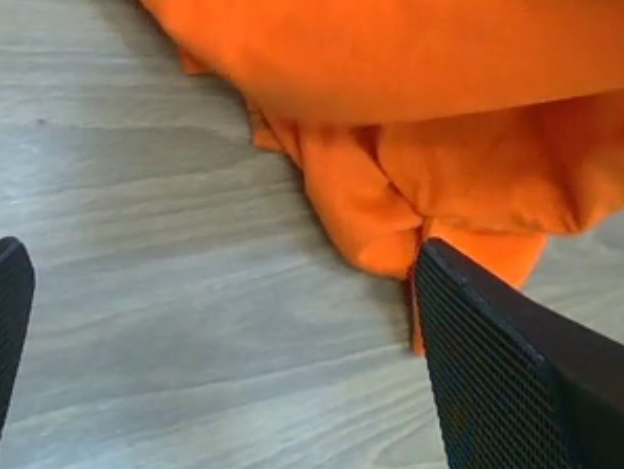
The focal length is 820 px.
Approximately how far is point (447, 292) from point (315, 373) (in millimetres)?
196

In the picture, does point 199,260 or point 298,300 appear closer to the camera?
point 199,260

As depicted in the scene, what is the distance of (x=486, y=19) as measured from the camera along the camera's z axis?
0.811 ft

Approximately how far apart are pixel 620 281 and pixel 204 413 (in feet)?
0.838

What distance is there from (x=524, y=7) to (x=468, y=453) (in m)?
0.160

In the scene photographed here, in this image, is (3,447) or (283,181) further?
(283,181)

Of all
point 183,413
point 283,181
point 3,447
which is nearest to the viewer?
point 3,447

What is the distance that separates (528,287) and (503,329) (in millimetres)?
310

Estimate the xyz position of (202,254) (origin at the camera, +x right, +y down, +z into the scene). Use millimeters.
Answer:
(-40, 7, 296)

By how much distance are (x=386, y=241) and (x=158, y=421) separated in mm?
110

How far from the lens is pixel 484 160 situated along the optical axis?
321mm

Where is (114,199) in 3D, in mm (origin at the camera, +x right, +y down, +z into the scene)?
(-68, -12, 276)

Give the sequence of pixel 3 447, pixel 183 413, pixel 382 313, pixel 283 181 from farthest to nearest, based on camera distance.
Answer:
pixel 382 313
pixel 283 181
pixel 183 413
pixel 3 447

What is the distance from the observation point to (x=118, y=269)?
0.275m

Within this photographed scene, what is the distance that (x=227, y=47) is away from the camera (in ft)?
0.891

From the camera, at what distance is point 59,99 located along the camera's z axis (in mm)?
266

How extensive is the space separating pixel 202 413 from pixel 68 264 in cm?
7.2

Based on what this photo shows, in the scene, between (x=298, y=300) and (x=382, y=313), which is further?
(x=382, y=313)

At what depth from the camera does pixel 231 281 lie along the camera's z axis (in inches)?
11.91

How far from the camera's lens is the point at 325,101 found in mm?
271

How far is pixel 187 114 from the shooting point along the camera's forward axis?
295 mm

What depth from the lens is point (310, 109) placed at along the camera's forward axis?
0.276 metres

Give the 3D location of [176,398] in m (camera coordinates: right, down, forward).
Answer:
(-0.047, 0.056, 0.286)
